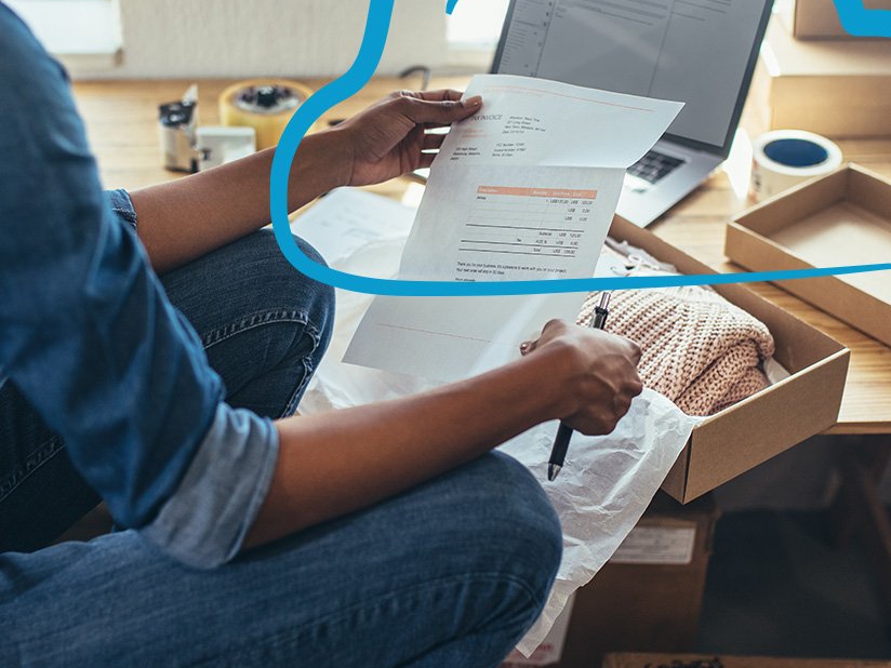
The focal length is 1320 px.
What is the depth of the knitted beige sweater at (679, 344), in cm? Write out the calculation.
Edge pixels: (608, 292), (758, 392)
Real size ≈ 17.3 cm
Size in the image = √((758 − 608)² + (392 − 292)²) = 180 px
Distance = focal length × real size / size in the image = 1320 × 17.3 / 180 = 126.9 cm
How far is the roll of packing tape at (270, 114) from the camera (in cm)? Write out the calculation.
Edge pixels: (301, 83), (256, 149)
Real size ≈ 10.5 cm
Size in the image = √((301 − 256)² + (149 − 83)²) = 80 px
Distance = focal length × real size / size in the image = 1320 × 10.5 / 80 = 173.2 cm
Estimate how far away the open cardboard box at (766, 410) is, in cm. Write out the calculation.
Edge pixels: (679, 249), (681, 504)
Real size ≈ 23.0 cm
Size in the image = √((681 − 679)² + (504 − 249)²) = 255 px
Distance = focal length × real size / size in the image = 1320 × 23.0 / 255 = 119.1 cm
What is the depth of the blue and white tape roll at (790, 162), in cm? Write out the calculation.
Edge pixels: (749, 189), (841, 150)
Real size ≈ 12.2 cm
Size in the image = √((841 − 749)² + (189 − 150)²) = 100 px
Distance = focal length × real size / size in the image = 1320 × 12.2 / 100 = 161.0 cm
